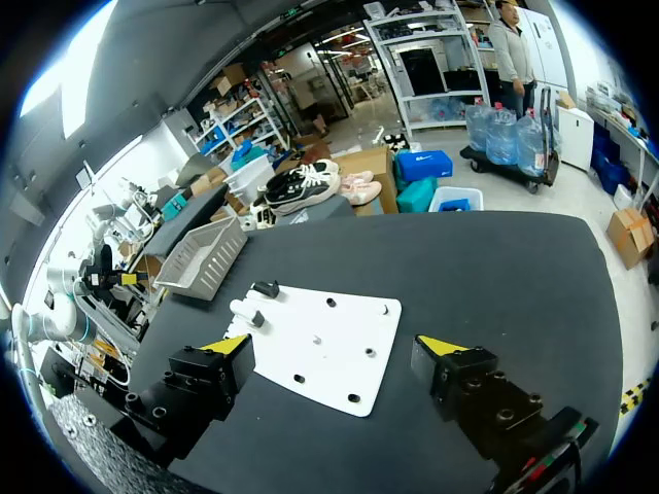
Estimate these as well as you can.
[request] Which has the larger depth value, pixel 418,394 or pixel 498,154?
[reply] pixel 498,154
[request] Farther one, pixel 243,151 or pixel 382,379?
[reply] pixel 243,151
[request] Give me the depth of pixel 226,93. Measure in m.
[reply] 2.52 m
[request] Could you estimate how far pixel 311,86 is from the camera? Measure in m.
[reply] 3.83 m
[request] From this vantage point, how far off is pixel 179,107? Measure in m.
[reply] 3.02 m
[request] Could you tell me how far apart pixel 418,394 and pixel 179,107 really are? Measure in m.
[reply] 5.74 m
